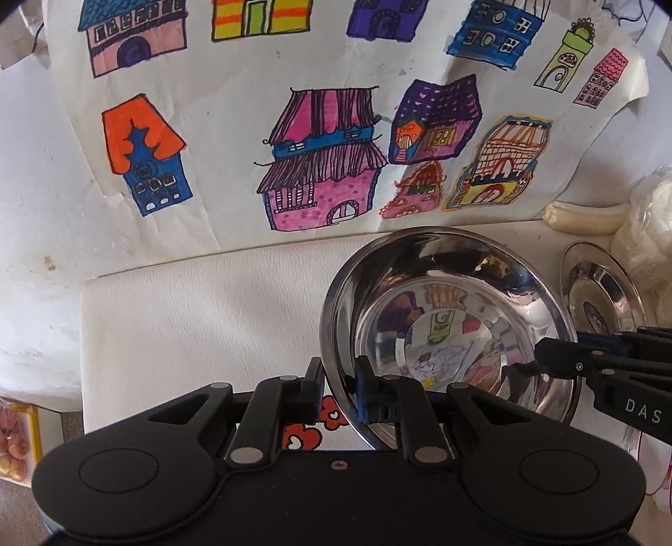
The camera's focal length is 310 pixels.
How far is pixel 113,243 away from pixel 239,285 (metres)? Roughly 0.099 metres.
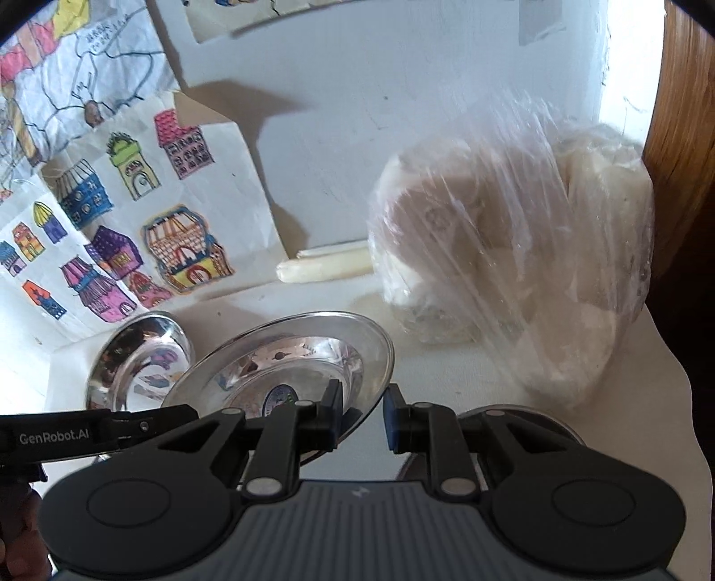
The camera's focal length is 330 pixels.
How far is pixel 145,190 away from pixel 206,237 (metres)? Roughly 0.078 metres.
